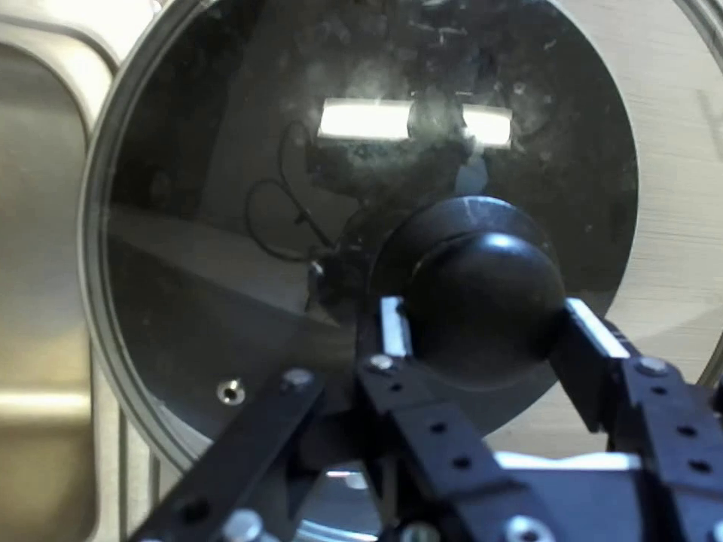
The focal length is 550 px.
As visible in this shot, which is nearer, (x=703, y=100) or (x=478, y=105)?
(x=478, y=105)

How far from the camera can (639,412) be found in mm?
103

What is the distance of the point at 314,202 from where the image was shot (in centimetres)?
19.9

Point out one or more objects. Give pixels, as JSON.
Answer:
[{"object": "whole glass lid", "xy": [435, 172]}]

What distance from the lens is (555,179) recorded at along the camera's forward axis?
0.665ft

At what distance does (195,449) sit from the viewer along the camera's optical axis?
0.709ft

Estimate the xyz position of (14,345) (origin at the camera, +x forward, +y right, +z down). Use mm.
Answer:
(583, -358, 78)

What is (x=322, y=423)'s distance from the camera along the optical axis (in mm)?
113

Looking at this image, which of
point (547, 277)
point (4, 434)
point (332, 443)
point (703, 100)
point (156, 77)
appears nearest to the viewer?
point (332, 443)

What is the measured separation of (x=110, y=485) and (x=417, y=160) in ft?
1.107

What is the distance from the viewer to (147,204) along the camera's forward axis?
19.7 centimetres

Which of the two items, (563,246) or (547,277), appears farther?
(563,246)

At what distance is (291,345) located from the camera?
0.212 meters

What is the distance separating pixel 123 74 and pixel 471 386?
15.1 centimetres

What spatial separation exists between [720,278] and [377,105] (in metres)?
0.374

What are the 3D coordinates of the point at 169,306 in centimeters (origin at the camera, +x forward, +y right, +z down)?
(20.6, -7.1, 1.3)

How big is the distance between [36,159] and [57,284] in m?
0.135

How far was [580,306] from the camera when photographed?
0.158 m
